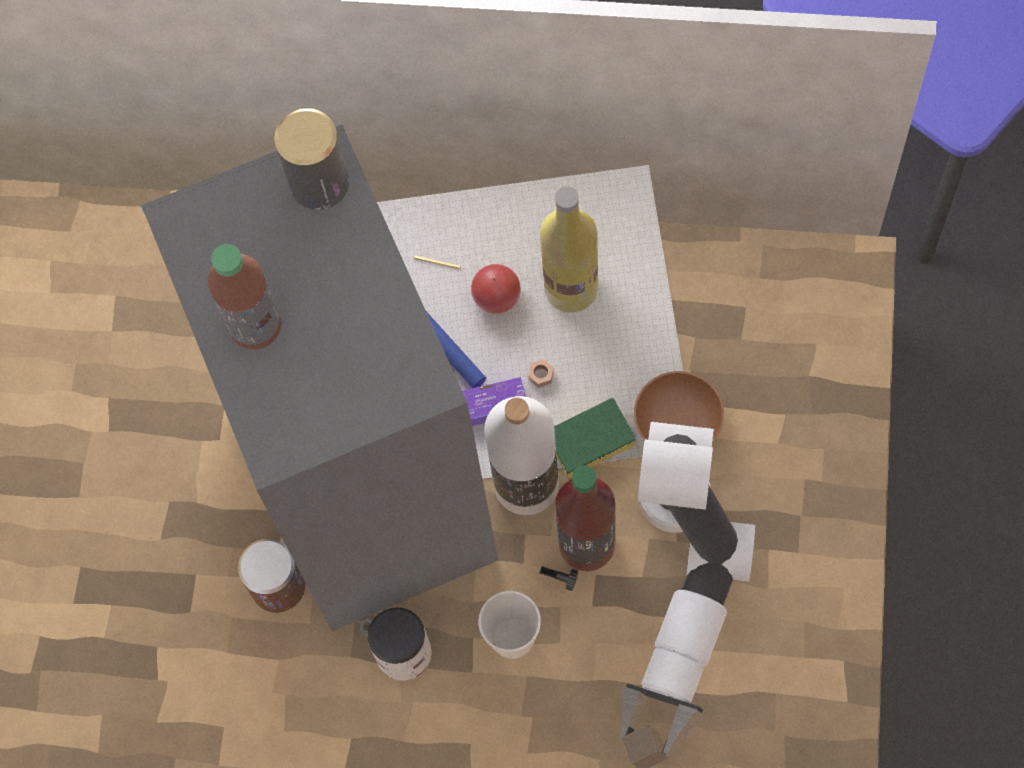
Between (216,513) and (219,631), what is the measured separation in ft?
0.541

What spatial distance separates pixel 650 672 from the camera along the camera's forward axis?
268.1cm

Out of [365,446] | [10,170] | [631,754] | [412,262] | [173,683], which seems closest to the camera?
[365,446]

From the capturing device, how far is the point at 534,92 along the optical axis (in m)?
3.052

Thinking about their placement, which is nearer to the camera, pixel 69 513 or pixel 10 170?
pixel 69 513

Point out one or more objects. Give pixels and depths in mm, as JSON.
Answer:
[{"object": "bowl", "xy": [679, 403], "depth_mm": 2947}, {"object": "bolt", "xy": [561, 576], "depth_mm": 2857}]

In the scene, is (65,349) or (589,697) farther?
(65,349)

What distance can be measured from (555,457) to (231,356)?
60.1 cm

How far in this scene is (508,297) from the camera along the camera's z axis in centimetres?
296.0

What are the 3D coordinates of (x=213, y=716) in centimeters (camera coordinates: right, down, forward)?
(-39.4, 43.8, 283.4)

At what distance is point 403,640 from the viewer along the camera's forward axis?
274.5cm

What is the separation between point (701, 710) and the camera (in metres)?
2.666

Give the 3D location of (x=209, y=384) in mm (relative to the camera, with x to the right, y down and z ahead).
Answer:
(-421, 1, 2994)

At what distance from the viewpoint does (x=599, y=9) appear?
283.2cm

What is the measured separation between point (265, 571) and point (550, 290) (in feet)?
1.820

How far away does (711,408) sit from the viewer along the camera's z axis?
2.934m

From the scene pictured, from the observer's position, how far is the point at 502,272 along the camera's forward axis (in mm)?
2963

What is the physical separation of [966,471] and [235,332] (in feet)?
5.765
